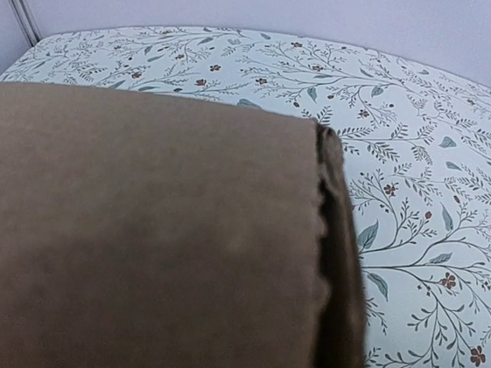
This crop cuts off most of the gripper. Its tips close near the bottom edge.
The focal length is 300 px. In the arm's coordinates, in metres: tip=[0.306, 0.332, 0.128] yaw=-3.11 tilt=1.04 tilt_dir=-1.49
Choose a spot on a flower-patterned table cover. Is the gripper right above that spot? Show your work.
Flower-patterned table cover: pixel (417, 127)
Where the gripper would land: (240, 363)
Offset right in the picture ≈ 0.234 m
Offset up in the picture ≈ 0.233 m
Picture right, in the arm's axes = (cos(yaw), sin(yaw)) = (cos(-3.11), sin(-3.11)) = (-1.000, -0.032)
Picture up, in the arm's axes = (-sin(yaw), cos(yaw)) = (0.032, -1.000)
Move = offset right * picture right + offset up * picture up = 0.234 * (-1.000, -0.032) + 0.233 * (0.032, -1.000) = (-0.227, -0.240) m
Target = tip + move = (0.306, 0.332) + (-0.227, -0.240) = (0.079, 0.092) m
Distance to move = sqrt((-0.227)^2 + (-0.240)^2) = 0.330 m
Lined up (within 0.02 m)? 0.330 >= 0.02, so no
